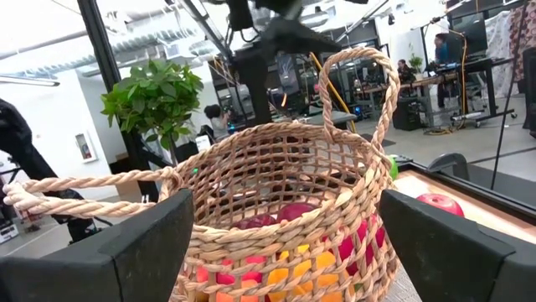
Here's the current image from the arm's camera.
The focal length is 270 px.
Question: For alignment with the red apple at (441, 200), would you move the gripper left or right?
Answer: It's right for the red apple at (441, 200).

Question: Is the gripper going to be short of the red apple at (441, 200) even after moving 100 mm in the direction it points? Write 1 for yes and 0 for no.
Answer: 1

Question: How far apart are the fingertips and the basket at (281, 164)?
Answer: The fingertips are 371 mm from the basket at (281, 164).

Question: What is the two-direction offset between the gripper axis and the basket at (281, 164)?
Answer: The sideways and vertical offset from the gripper's axis to the basket at (281, 164) is 15 mm right and 130 mm down.

